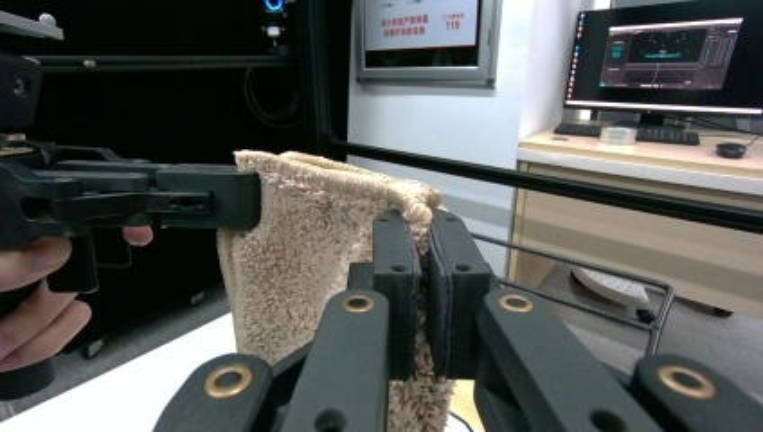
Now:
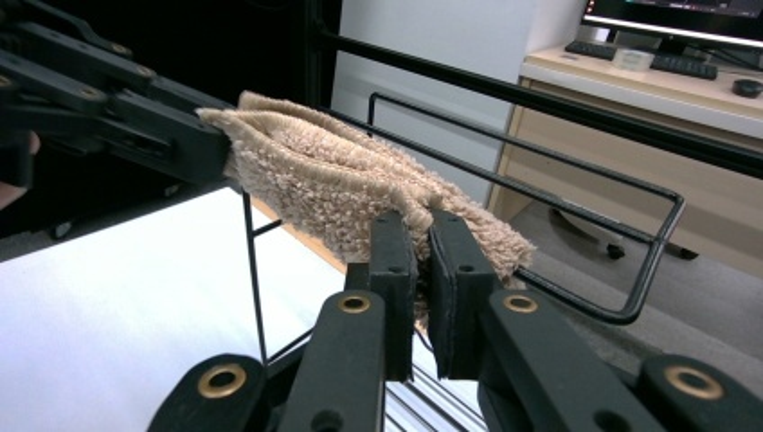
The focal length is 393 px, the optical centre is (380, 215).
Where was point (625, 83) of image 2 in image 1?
[616, 157]
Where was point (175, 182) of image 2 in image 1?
[201, 290]
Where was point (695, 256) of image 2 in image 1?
[730, 314]
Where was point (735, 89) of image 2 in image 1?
[719, 152]
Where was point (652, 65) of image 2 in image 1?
[637, 138]
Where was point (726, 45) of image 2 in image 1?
[701, 114]
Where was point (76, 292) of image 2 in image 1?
[137, 411]
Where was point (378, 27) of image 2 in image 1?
[382, 133]
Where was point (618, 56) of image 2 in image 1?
[604, 134]
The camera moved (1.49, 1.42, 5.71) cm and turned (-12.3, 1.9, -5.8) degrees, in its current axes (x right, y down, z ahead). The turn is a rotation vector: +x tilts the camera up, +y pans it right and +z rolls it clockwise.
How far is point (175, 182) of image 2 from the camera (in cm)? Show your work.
In image 1: (201, 290)
Lens distortion: small
Without the rotation = (201, 290) rotated by (12.3, -1.9, 5.8) degrees = (185, 186)
Shift in x = 185 − 175 = 10 px
Pixels from centre = 185 − 380 = -195 px
Depth = (focal length × move right − pixels from centre × move ahead) ÷ shift = (393 × 1.49 − (-195) × 5.71) ÷ 10 = (585.57 − (-1113.45)) ÷ 10 = 1699.02 ÷ 10 = 169.9 cm
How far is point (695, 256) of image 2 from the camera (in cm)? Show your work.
In image 1: (730, 314)
Lens distortion: small
Without the rotation = (730, 314) rotated by (12.3, -1.9, 5.8) degrees = (688, 258)
Shift in x = 688 − 695 = -7 px, too small to triangulate
Depth by eye ≈ 163.2 cm
